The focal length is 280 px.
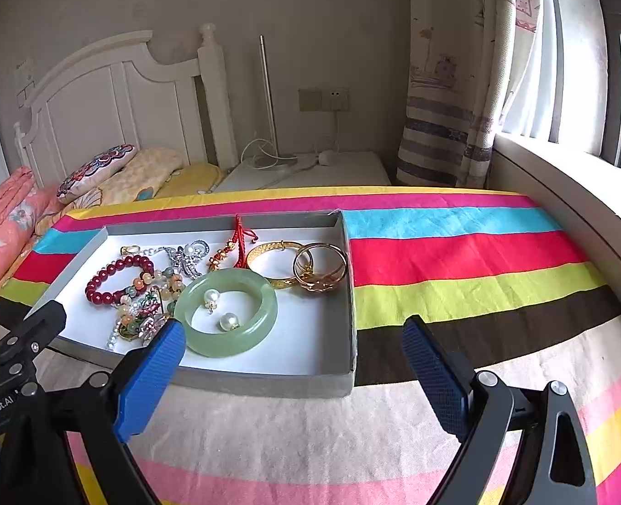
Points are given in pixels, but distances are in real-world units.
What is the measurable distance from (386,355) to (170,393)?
5.74 inches

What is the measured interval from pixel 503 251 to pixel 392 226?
13.0 centimetres

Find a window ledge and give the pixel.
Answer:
[567,198]

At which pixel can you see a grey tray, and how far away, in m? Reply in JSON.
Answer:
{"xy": [349, 308], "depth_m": 0.175}

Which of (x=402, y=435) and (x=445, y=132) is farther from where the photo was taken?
(x=445, y=132)

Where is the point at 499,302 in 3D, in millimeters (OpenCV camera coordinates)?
(161, 43, 197)

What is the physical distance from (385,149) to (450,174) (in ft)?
1.30

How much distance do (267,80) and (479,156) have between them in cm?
69.5

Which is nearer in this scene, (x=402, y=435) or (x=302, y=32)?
(x=402, y=435)

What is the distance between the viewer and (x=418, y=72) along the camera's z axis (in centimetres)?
58.5

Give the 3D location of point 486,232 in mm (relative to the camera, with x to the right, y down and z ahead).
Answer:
(203, -21, 279)

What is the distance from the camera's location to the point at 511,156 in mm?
407

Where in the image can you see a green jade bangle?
[265,308]

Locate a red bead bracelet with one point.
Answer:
[103, 289]

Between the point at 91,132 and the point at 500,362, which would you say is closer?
the point at 500,362

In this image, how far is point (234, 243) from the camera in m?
0.28

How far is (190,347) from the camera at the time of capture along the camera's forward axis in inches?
6.80

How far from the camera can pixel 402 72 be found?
0.81 meters

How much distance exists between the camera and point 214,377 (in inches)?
5.55

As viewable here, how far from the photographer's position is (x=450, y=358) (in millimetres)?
79

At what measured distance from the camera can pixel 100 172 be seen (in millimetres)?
742
